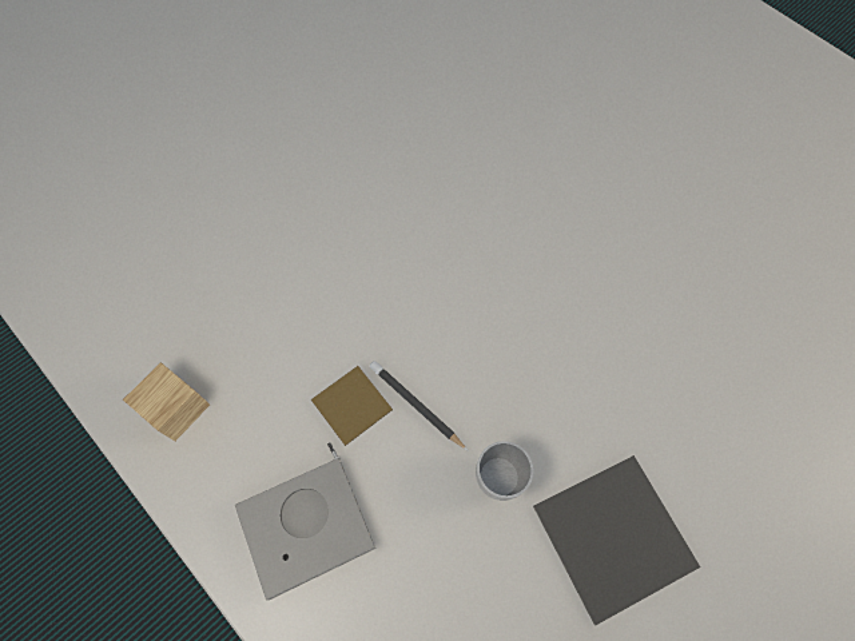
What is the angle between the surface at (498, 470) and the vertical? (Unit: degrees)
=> 90°
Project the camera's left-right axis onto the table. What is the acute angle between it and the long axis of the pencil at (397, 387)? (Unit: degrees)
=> 43°
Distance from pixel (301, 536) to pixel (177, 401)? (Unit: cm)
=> 16 cm
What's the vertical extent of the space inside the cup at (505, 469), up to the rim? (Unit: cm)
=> 4 cm
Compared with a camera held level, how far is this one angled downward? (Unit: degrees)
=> 67°
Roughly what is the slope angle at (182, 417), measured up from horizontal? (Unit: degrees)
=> 90°
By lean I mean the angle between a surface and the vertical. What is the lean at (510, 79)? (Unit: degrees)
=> 90°
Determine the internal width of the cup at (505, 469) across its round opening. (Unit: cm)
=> 4 cm
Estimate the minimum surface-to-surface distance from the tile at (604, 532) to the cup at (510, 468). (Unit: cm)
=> 2 cm
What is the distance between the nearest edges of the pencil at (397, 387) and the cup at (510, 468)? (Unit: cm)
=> 2 cm
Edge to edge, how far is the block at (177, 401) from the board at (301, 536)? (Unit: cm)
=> 9 cm
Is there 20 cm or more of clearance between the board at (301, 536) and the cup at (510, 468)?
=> No
